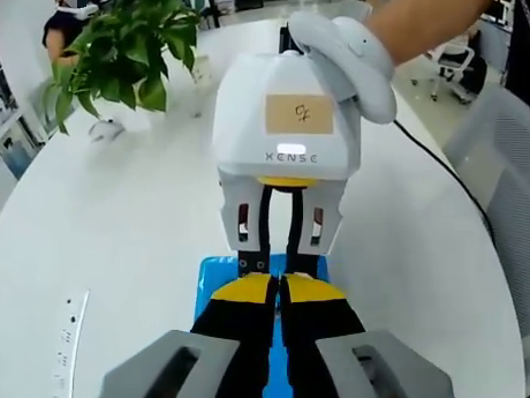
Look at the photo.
In the camera view, does sliding the potted green plant located at [121, 49] away from the tan sticker located at [289, 112] mean moving it right or left?
1) right
2) left
2)
For someone standing opposite the camera and facing it, is the potted green plant located at [121, 49] to their left or right of the tan sticker located at [289, 112]?
1) left
2) right
2)
